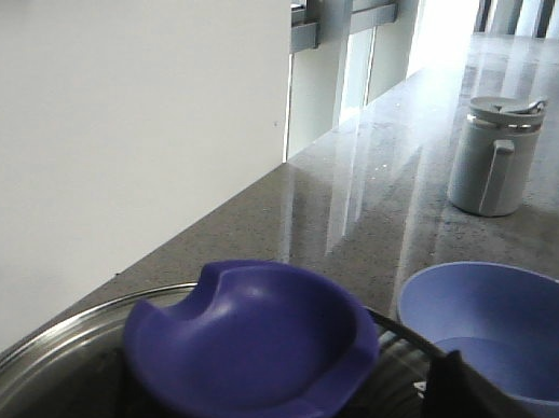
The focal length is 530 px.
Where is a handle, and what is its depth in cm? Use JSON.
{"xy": [504, 148], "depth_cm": 58.1}
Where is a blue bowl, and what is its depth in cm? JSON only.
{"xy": [270, 345], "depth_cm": 13.3}
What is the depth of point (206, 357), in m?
0.13
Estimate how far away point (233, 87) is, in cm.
58.7
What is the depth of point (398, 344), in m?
0.19
